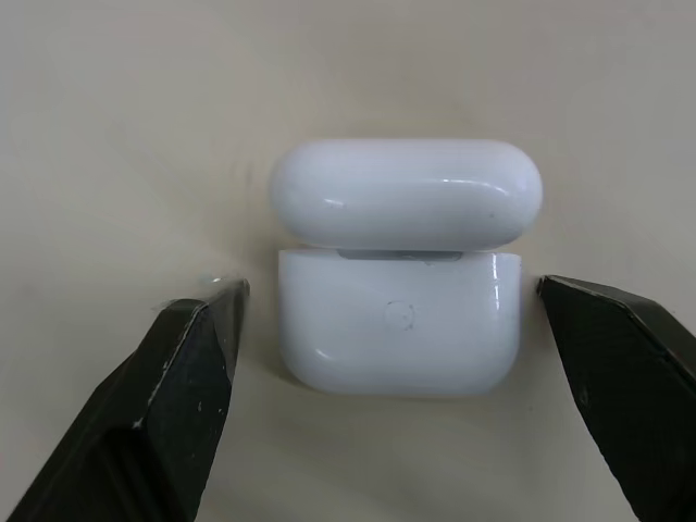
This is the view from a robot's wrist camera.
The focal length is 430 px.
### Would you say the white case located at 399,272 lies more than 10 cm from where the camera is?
no

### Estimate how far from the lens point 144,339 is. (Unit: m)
0.068 m

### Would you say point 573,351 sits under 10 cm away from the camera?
yes

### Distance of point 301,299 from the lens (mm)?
85 mm

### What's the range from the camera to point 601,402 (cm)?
7.6 cm

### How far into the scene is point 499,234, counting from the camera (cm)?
7.8 cm

